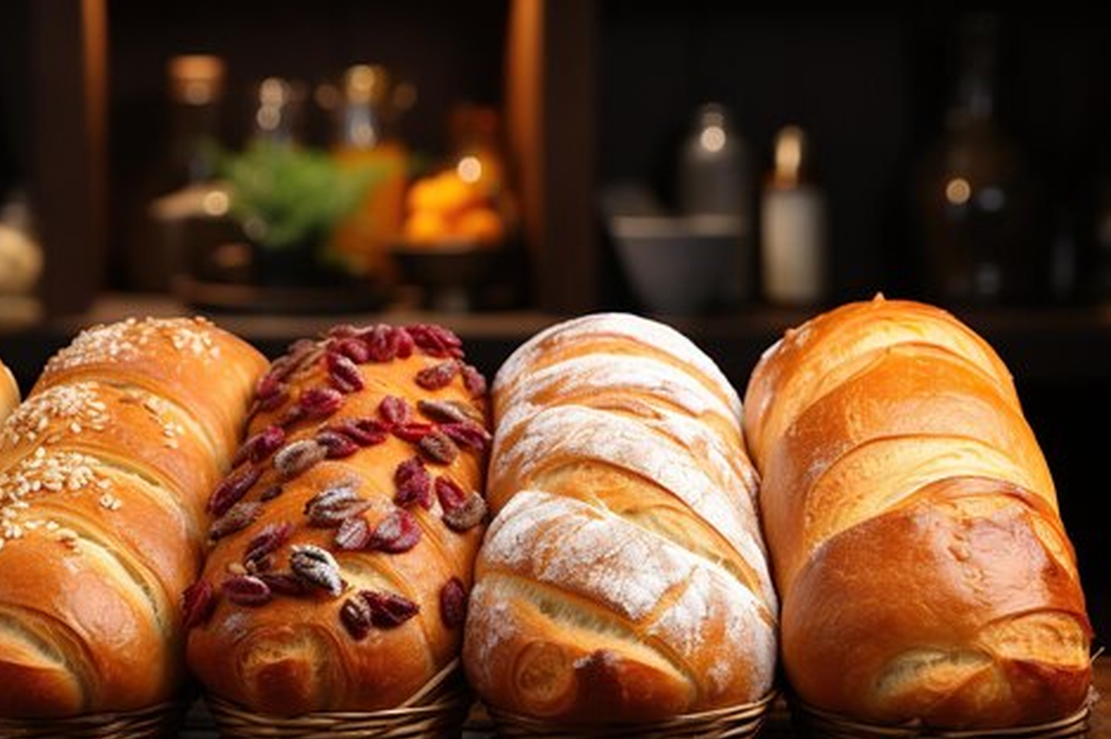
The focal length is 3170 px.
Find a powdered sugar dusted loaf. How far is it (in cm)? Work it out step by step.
Pixel: (617, 536)
Opposite edges: (612, 313), (626, 721)
Size in the image = sqrt((626 - 612)^2 + (721 - 313)^2) = 408 px
True size ≈ 17.3 cm
Distance = focal length * true size / size in the image = 3170 * 17.3 / 408 = 134.4 cm
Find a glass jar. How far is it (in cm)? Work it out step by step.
Pixel: (977, 188)
Opposite edges: (972, 17), (979, 301)
Size in the image = sqrt((979 - 972)^2 + (301 - 17)^2) = 284 px
True size ≈ 22.4 cm
Distance = focal length * true size / size in the image = 3170 * 22.4 / 284 = 250.0 cm
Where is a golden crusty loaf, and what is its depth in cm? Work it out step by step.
Pixel: (915, 527)
Opposite edges: (835, 313), (986, 725)
Size in the image = sqrt((986 - 835)^2 + (725 - 313)^2) = 439 px
True size ≈ 18.5 cm
Distance = focal length * true size / size in the image = 3170 * 18.5 / 439 = 133.6 cm
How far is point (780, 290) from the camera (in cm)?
253.6
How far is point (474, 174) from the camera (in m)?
2.49
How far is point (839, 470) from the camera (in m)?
1.38
